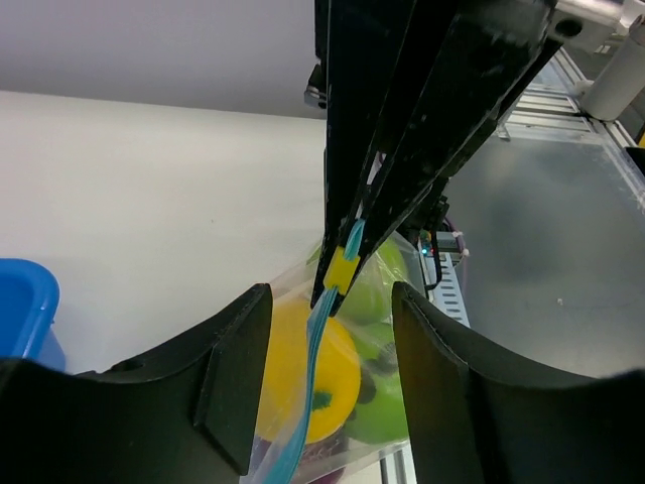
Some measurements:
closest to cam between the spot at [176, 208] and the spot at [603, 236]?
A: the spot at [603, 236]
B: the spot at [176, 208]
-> B
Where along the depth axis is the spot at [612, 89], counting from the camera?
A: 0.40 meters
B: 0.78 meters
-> B
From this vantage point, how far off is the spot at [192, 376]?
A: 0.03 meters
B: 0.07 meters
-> B
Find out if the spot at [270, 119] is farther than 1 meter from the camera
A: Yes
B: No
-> B
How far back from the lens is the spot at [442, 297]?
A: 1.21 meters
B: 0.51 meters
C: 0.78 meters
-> B
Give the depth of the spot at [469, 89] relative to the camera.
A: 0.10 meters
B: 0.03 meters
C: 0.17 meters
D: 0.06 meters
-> A
